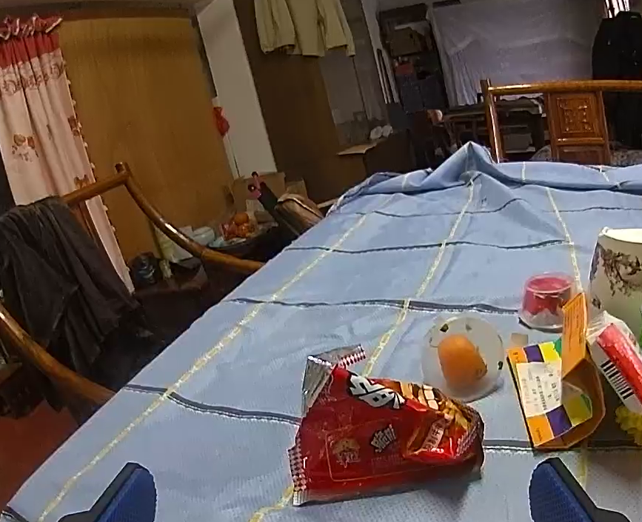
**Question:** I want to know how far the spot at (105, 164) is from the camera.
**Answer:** 188.5 centimeters.

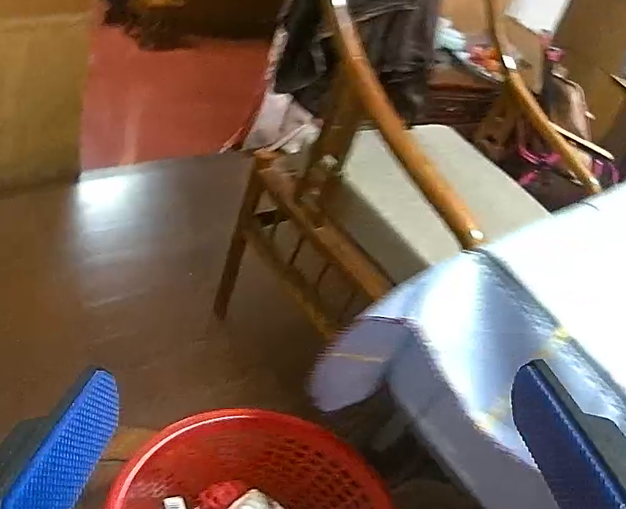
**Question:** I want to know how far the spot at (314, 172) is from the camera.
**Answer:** 77.1 centimeters.

